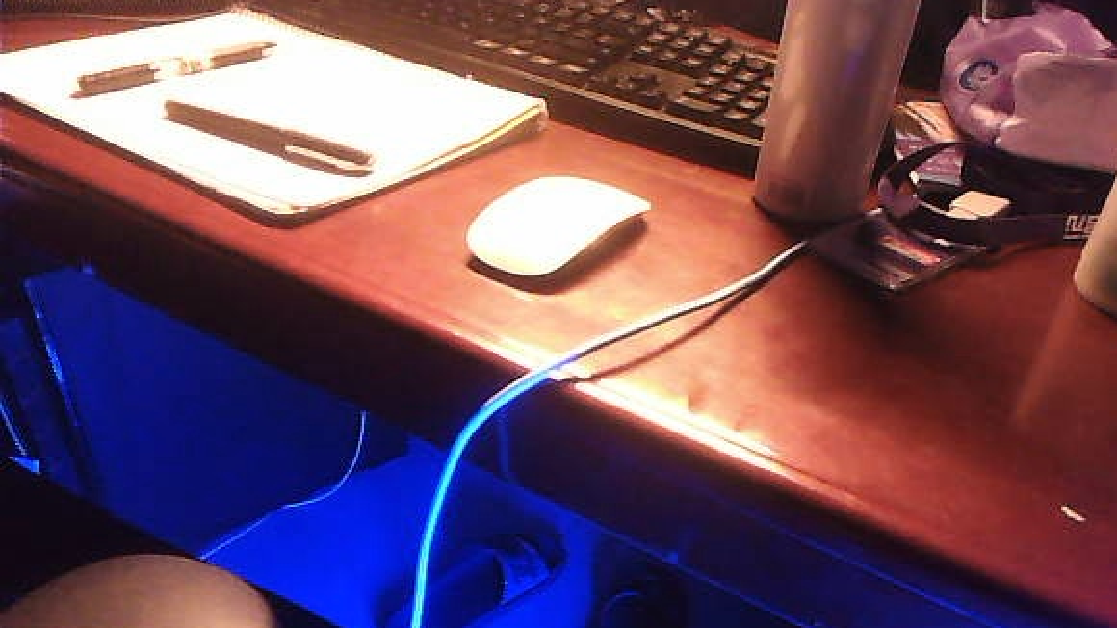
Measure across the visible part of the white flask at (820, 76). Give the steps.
Actual size: about 6.3 cm
Endpoints: (776, 68), (894, 90)
Size in the image = sqrt((894 - 776)^2 + (90 - 68)^2) = 120 px
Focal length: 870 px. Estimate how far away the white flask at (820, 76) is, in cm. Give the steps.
Distance = focal length * actual size / size in the image = 870 * 6.3 / 120 = 45.7 cm
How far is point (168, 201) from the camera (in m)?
0.438
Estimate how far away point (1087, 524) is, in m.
0.312
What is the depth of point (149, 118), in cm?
50.6
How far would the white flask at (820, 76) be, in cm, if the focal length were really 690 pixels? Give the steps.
Distance = focal length * actual size / size in the image = 690 * 6.3 / 120 = 36.2 cm
